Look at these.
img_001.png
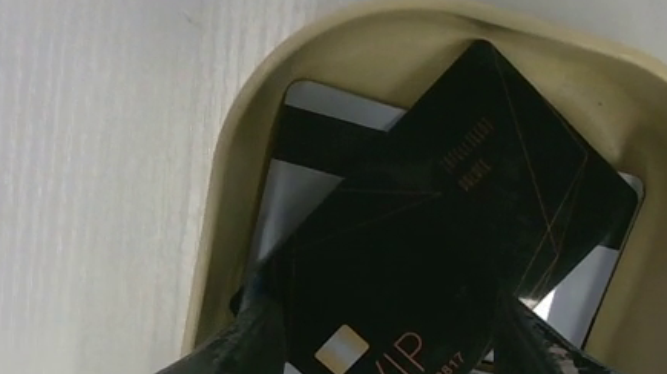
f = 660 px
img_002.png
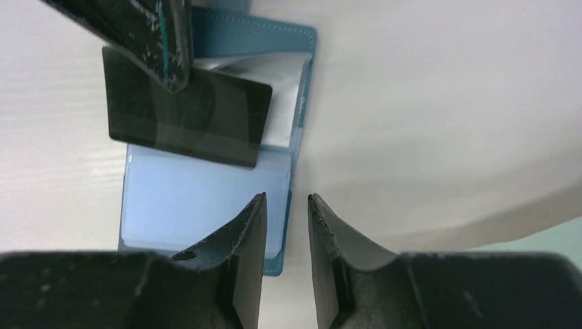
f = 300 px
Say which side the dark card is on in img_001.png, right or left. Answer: Right.
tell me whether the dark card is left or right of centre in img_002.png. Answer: Left.
